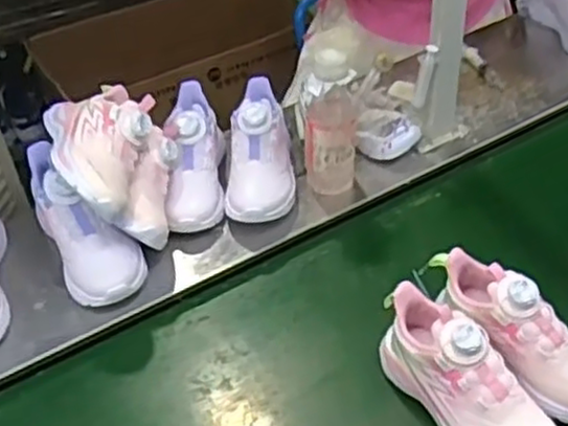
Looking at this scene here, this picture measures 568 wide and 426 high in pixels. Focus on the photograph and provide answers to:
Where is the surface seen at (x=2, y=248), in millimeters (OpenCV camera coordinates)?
(-344, 43, 952)

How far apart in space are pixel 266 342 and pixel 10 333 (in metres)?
0.290

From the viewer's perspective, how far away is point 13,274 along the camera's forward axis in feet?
3.133

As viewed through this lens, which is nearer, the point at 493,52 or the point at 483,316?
the point at 483,316

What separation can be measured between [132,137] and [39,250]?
215 mm

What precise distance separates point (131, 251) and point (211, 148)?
0.600 feet

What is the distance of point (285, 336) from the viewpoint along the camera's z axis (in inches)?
34.78

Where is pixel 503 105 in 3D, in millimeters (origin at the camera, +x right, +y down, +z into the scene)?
(338, -166, 1155)

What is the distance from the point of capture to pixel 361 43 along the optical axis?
1.518m

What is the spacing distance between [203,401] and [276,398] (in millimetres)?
79

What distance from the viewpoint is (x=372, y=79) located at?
1.056 metres

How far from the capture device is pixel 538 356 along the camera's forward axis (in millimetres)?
756

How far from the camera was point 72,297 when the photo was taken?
0.896 metres

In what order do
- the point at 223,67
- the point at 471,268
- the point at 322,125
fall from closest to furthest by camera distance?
the point at 471,268 < the point at 322,125 < the point at 223,67

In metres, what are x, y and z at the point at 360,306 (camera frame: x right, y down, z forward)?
(0.090, 0.109, 0.891)

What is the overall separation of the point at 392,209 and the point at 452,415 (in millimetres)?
360

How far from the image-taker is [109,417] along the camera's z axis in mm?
824

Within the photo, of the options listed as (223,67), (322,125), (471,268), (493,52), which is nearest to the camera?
(471,268)

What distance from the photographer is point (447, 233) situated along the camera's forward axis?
38.91 inches

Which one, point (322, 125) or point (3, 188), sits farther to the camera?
point (3, 188)

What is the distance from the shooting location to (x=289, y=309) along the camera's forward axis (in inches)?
36.00

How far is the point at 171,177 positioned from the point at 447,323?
41.0 cm

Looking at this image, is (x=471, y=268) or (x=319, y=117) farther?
(x=319, y=117)
